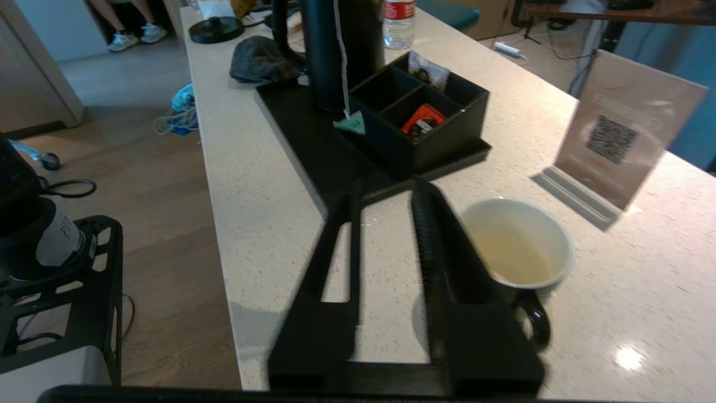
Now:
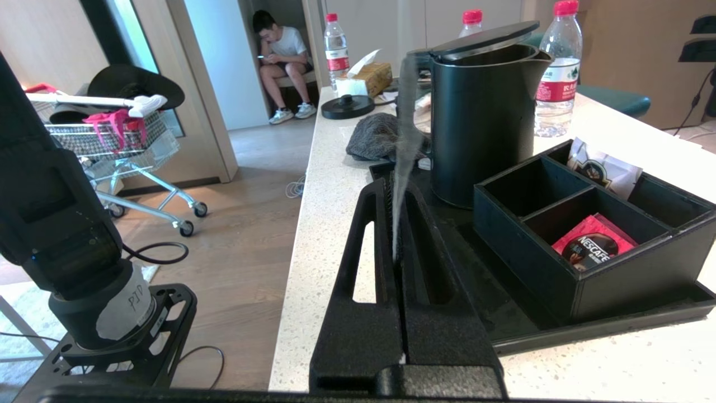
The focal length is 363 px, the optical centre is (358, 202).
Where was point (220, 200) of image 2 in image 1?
[72, 148]
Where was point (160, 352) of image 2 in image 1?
[105, 269]
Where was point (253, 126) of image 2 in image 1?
[87, 56]
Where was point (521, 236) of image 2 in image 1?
[380, 124]
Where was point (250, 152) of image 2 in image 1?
[94, 88]
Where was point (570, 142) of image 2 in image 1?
[408, 53]
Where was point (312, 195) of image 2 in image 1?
[208, 118]
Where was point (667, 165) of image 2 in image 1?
[475, 67]
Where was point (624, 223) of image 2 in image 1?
[441, 107]
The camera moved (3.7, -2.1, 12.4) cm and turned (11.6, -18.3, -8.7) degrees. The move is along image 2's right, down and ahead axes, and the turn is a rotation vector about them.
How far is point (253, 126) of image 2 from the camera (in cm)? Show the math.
In image 1: (87, 56)
Lens distortion: small
Corrected for the turn = (87, 56) rotated by (-11.6, 18.3, 8.7) degrees = (261, 127)
Shift in x = 261 - 253 = 8 px, too small to triangulate
Depth ≈ 366.0 cm
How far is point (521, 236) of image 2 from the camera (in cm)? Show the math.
In image 1: (380, 124)
Lens distortion: small
Corrected for the turn = (380, 124) rotated by (-11.6, 18.3, 8.7) degrees = (508, 210)
Shift in y = 210 - 236 = -26 px
Pixels from centre = 210 - 202 = 8 px
Depth = (focal length × move down - pixels from centre × move ahead) / shift = (363 × (-2.1) - 8 × 12.4) / (-26) = (-762.3 - 99.2) / (-26) = -861.5 / (-26) = 33.1 cm
